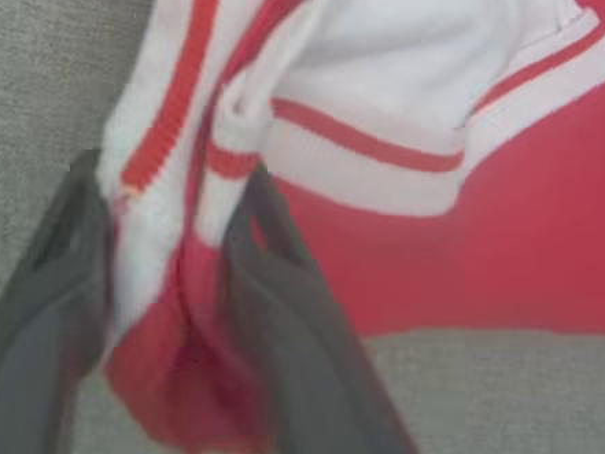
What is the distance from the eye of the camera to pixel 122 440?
0.151 metres

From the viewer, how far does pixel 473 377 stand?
0.187 m

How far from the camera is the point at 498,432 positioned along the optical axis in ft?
0.629

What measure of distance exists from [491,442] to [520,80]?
0.306ft

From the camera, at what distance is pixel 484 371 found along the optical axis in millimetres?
189

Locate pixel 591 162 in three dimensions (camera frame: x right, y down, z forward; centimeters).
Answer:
(7.7, -1.8, 19.1)

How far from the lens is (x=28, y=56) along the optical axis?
0.132 meters

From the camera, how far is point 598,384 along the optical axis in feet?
0.675

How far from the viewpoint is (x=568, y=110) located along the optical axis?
185 millimetres

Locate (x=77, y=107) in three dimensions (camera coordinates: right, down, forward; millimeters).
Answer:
(-48, -25, 137)

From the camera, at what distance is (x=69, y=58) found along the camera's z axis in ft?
0.444

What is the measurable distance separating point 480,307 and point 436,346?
0.59 inches

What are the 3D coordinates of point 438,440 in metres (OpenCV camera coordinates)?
(0.033, 0.052, 0.184)

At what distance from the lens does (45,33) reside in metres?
0.133
